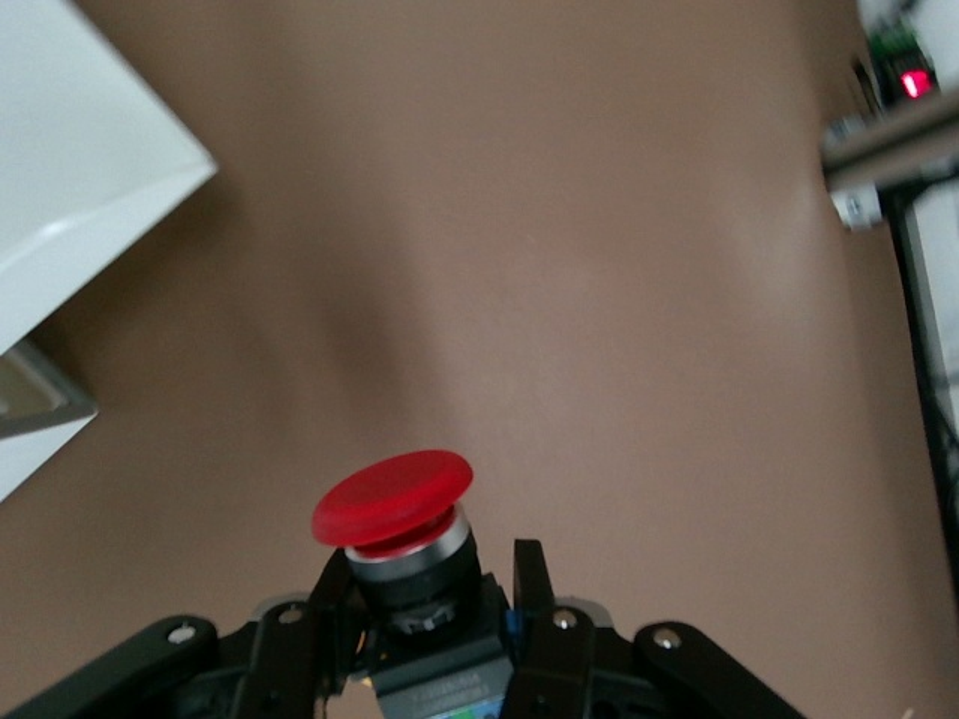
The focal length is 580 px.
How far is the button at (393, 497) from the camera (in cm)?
13.0
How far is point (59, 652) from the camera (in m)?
0.42
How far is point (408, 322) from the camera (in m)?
0.42
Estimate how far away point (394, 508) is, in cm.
12.4
